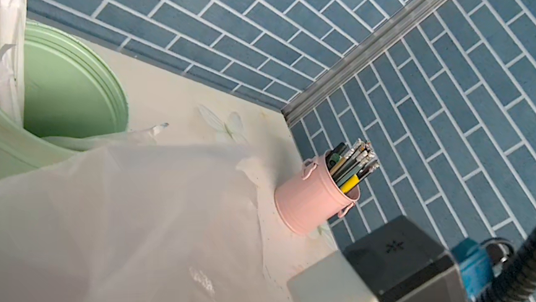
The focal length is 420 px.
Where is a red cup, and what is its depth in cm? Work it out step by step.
Position in the image: (311, 198)
Endpoints: (294, 177), (331, 216)
Size in the image = √((331 − 294)² + (216 − 177)²) = 54 px
Real size ≈ 8.5 cm
Depth = focal length × real size ÷ size in the image = 420 × 8.5 ÷ 54 = 66.1 cm
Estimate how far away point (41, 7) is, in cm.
54.4
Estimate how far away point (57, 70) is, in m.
0.332
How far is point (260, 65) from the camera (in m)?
0.824
